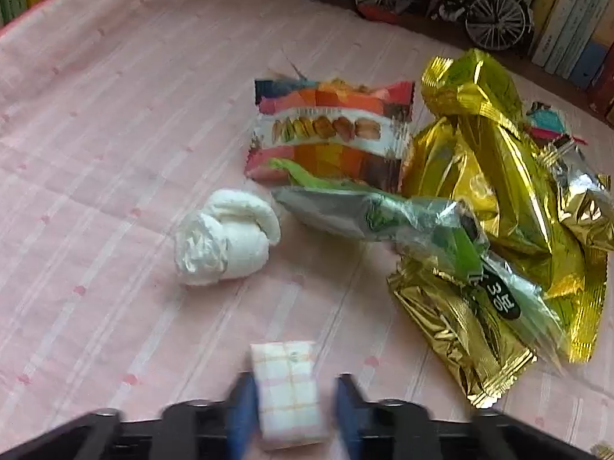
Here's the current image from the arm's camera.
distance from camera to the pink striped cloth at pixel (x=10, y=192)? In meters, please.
0.20 m

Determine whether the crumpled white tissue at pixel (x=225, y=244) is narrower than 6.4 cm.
yes

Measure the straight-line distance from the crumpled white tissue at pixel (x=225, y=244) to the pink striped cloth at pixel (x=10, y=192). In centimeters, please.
14 cm

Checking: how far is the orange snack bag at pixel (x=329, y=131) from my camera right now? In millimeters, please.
192 mm

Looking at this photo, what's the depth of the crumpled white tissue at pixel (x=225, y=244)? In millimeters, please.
173 mm

